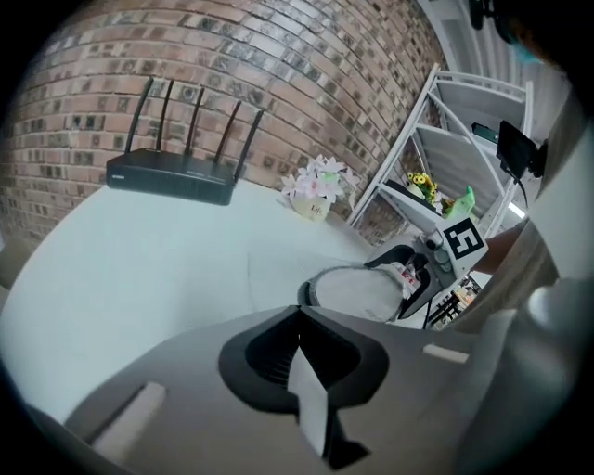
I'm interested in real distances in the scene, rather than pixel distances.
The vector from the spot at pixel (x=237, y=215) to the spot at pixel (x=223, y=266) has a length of 5.2 inches.
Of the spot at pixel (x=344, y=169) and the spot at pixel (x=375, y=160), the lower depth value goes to the spot at pixel (x=344, y=169).
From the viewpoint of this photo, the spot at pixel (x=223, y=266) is 5.9 inches away.
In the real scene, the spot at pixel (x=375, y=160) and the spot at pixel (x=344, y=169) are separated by 18.4 inches, point to point.
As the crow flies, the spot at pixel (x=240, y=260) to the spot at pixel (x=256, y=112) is 18.1 inches.
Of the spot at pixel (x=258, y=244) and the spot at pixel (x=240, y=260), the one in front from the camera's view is the spot at pixel (x=240, y=260).
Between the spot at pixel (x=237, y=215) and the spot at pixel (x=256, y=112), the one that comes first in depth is the spot at pixel (x=237, y=215).
